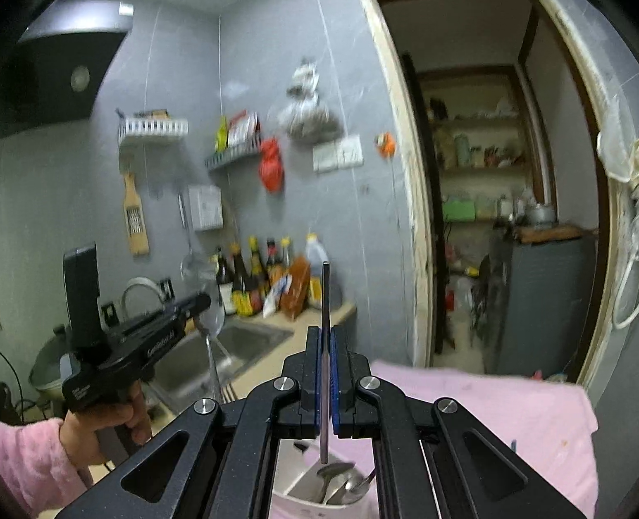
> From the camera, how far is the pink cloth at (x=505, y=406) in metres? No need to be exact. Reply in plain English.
Around 0.29 m.
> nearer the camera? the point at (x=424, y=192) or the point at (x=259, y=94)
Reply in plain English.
That's the point at (x=424, y=192).
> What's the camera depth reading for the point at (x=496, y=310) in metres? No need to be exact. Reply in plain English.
Around 1.10 m.
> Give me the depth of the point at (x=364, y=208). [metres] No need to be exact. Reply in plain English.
0.76 m from the camera.
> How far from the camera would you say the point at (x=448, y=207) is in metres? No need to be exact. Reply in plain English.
1.62 m or so.
